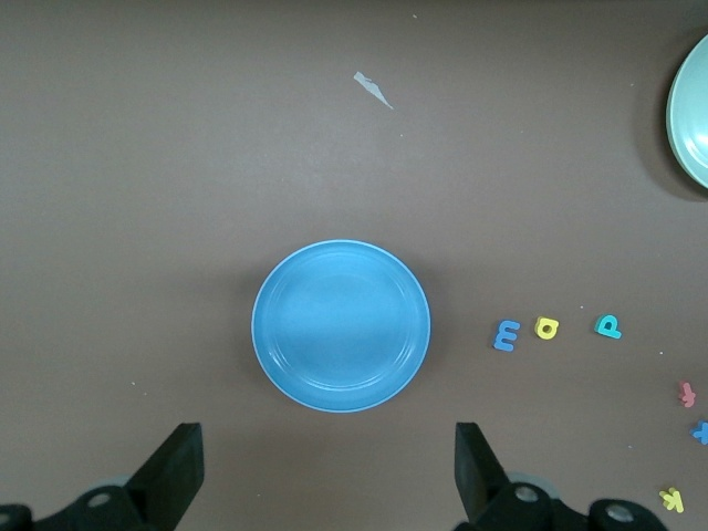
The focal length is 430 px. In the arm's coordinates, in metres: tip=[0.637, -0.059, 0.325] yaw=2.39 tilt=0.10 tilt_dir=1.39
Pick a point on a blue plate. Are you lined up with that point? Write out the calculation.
Blue plate: at (340, 325)
Going straight down, the gripper lands at: (333, 277)
Gap right in the image ≈ 0.006 m
Gap up in the image ≈ -0.056 m
Image right, in the arm's axes = (cos(yaw), sin(yaw)) = (cos(2.39), sin(2.39)) = (-0.731, 0.683)
Image up, in the arm's axes = (-sin(yaw), cos(yaw)) = (-0.683, -0.731)
Move = gap right * image right + gap up * image up = 0.006 * (-0.731, 0.683) + (-0.056) * (-0.683, -0.731) = (0.034, 0.045) m
New position = tip + move = (0.637, -0.059) + (0.034, 0.045) = (0.671, -0.014) m
Length of the move = sqrt(0.034^2 + 0.045^2) = 0.056 m
Lined up (within 0.02 m)? 0.056 >= 0.02, so no
